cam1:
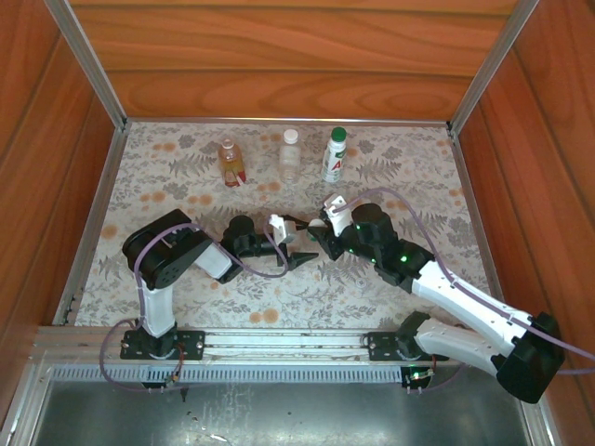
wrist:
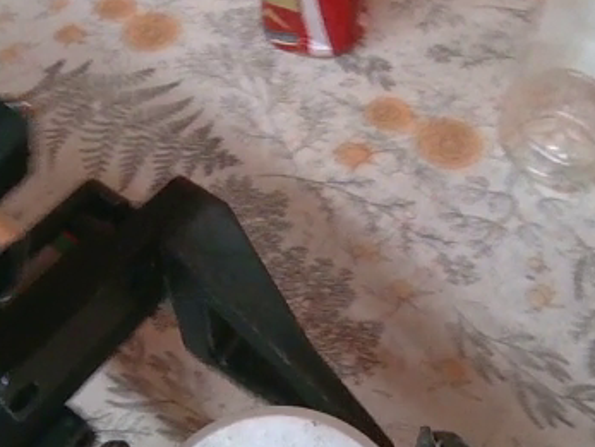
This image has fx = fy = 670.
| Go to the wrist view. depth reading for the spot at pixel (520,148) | 39 centimetres |
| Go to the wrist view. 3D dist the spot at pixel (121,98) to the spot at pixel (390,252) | 20 centimetres |
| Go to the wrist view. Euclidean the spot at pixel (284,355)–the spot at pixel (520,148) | 28 centimetres |
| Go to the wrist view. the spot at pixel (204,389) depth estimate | 30 centimetres |
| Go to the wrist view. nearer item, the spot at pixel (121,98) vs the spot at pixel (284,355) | The spot at pixel (284,355) |
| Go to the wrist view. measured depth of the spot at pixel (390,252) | 35 centimetres |
